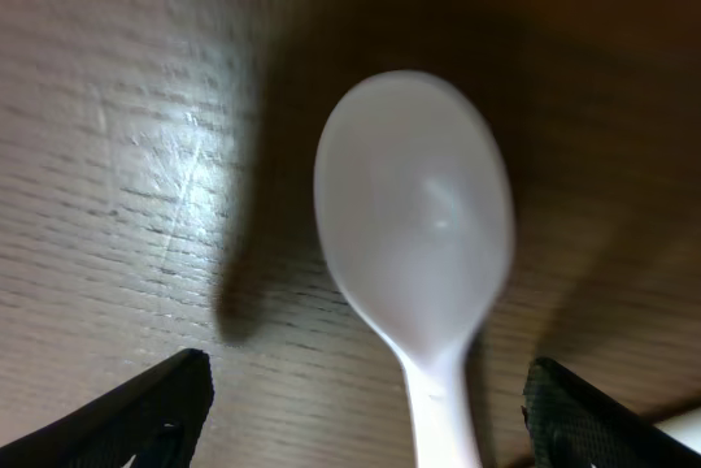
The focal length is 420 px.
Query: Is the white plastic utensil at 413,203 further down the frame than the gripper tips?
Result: No.
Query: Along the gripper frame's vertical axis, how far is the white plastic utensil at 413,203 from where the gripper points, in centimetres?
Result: I'd say 4.5 centimetres up.
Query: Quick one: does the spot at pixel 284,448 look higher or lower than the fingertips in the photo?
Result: In the photo, the spot at pixel 284,448 appears lower than the fingertips.
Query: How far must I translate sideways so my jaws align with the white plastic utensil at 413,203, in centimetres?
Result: About 0.9 centimetres right, I think.
